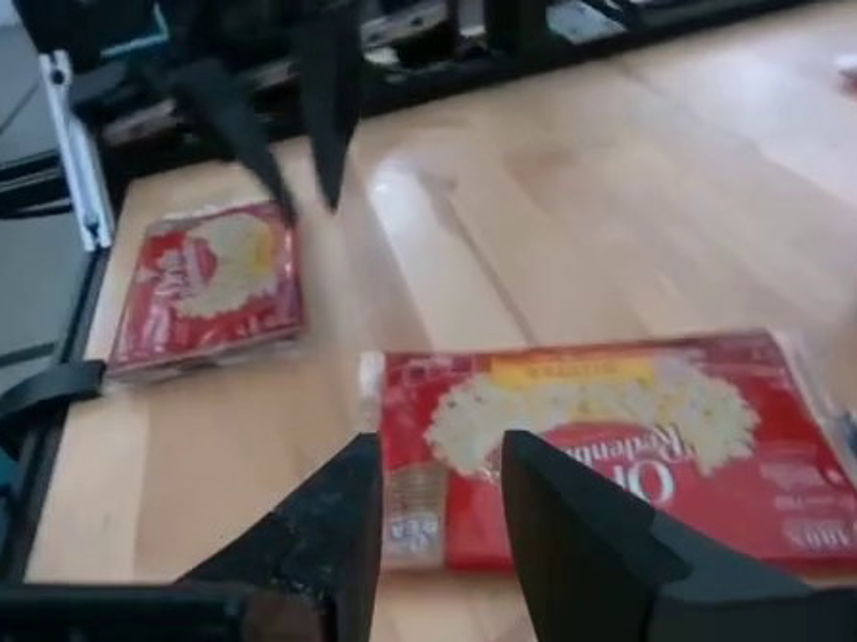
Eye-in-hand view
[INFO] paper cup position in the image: not found
[INFO] hand lateral shift for the popcorn bag at (636, 452): right 3.0 in
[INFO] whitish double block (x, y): not visible
